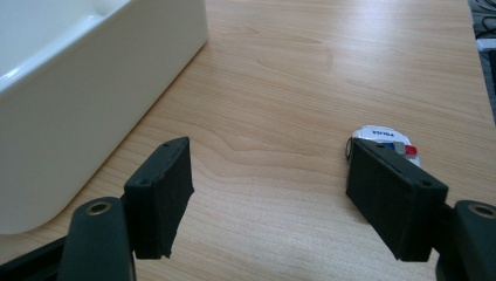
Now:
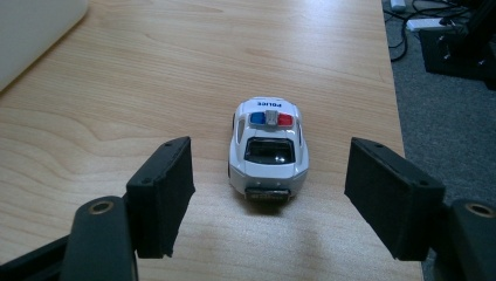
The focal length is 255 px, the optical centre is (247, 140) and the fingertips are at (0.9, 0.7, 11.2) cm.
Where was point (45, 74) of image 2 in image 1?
[181, 91]
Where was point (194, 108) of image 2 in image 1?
[308, 129]
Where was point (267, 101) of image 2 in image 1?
[380, 130]
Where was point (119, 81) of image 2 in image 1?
[241, 101]
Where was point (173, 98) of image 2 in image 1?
[289, 119]
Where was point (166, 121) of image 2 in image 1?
[286, 138]
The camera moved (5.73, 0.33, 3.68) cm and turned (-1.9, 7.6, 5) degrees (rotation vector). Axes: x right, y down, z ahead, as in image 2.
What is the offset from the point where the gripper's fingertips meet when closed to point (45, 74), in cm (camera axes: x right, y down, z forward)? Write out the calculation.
In image 1: (181, 91)
Lens distortion: small
Without the rotation = (181, 91) rotated by (1.9, -7.6, -5) degrees = (138, 87)
Disparity in x = 138 − 45 = 93 px
Pixels from centre = 138 − 247 = -109 px
Depth = (focal length × move right − pixels from centre × move ahead) / disparity = (255 × 5.73 − (-109) × 3.68) / 93 = (1461.15 − (-401.12)) / 93 = 1862.27 / 93 = 20.0 cm
Right of the camera ≈ -16.1 cm
Down from the camera ≈ -5.2 cm
From the fingertips = (right, down, depth) − fingertips = (-16.1, -5.2, 20.0) − (0.9, 0.7, 11.2) = (-17.0, -5.9, 8.8) cm
Would the fingertips close on that exact spot? no
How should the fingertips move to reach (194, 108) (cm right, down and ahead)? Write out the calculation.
In image 1: (308, 129)
Lens distortion: small
Without the rotation = (308, 129) rotated by (1.9, -7.6, -5) degrees = (272, 117)
Disparity in x = 272 − 194 = 78 px
Pixels from centre = 272 − 247 = 25 px
Depth = (focal length × move right − pixels from centre × move ahead) / disparity = (255 × 5.73 − 25 × 3.68) / 78 = (1461.15 − 92) / 78 = 1369.15 / 78 = 17.6 cm
Right of the camera = (x − centre x) × depth / focal length = (194 − 247) × 17.6 / 255 = -3.7 cm
Down from the camera = (y − centre y) × depth / focal length = (108 − 140) × 17.6 / 255 = -2.2 cm
From the fingertips = (right, down, depth) − fingertips = (-3.7, -2.2, 17.6) − (0.9, 0.7, 11.2) = (-4.6, -2.9, 6.4) cm
Would the fingertips close on that exact spot? no
